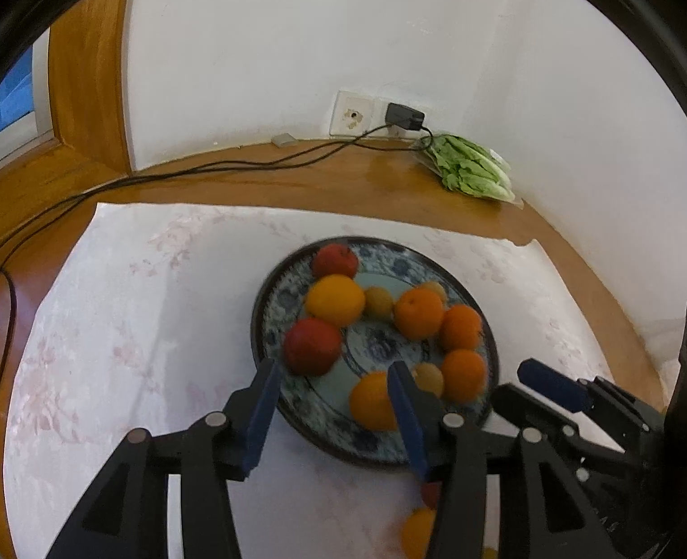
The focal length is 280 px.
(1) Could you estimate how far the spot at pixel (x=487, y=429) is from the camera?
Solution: ~6.2 inches
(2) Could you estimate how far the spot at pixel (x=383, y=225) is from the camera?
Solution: ~11.5 inches
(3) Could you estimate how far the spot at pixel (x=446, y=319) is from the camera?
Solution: ~6.9 inches
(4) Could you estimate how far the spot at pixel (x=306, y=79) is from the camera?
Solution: ~13.7 inches
